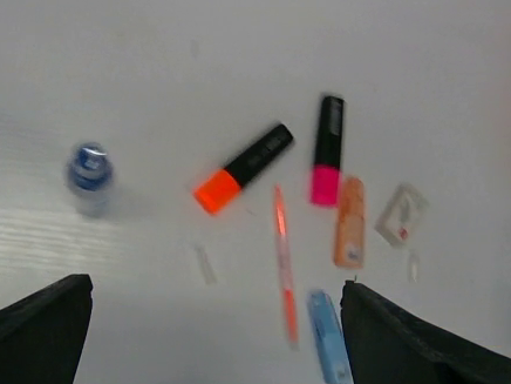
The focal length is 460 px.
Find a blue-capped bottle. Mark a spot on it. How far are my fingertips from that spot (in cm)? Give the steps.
Where the fingertips would meet: at (213, 288), depth ≈ 14.9 cm
Blue-capped bottle: at (89, 173), depth ≈ 25.0 cm
Ahead = object depth - fingertip depth = 25.0 - 14.9 = 10.1 cm
Right of the fingertips ≈ -7.1 cm
Down from the fingertips ≈ -5.1 cm
Distance = √(ahead² + right² + down²) = √(10.1² + (-7.1)² + (-5.1)²) = 13.4 cm
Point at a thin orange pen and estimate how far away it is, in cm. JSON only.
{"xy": [283, 243], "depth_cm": 40.9}
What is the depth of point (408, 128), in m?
0.460
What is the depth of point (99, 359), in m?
0.357
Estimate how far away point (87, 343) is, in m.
0.355
